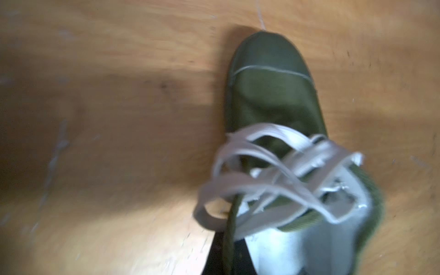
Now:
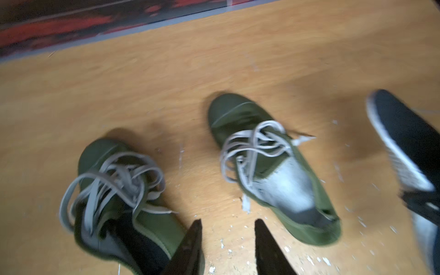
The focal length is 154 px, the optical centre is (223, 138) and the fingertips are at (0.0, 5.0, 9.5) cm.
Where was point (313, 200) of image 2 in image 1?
[300, 267]
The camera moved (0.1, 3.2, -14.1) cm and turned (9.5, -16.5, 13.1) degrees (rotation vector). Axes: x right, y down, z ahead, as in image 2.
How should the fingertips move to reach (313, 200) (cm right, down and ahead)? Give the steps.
In image 1: (300, 267)
Lens distortion: small
Without the rotation = (300, 267) rotated by (-9.5, 16.5, -13.1) degrees = (443, 329)
Parallax in x = 443 - 313 = 130 px
Pixels from centre = 443 - 223 = 220 px
Depth = (focal length * move right - pixels from centre * move ahead) / parallax = (154 * 0.1 - 220 * (-14.1)) / 130 = (15.4 - (-3102)) / 130 = 3117.4 / 130 = 24.0 cm
Right of the camera: about 13.9 cm
Down from the camera: about 9.0 cm
Offset = (right, down, depth) - fingertips = (13.9, 9.0, 24.0) - (0.0, 5.0, 9.5) = (13.9, 4.0, 14.5) cm
Would closing now pinch that exact spot? no
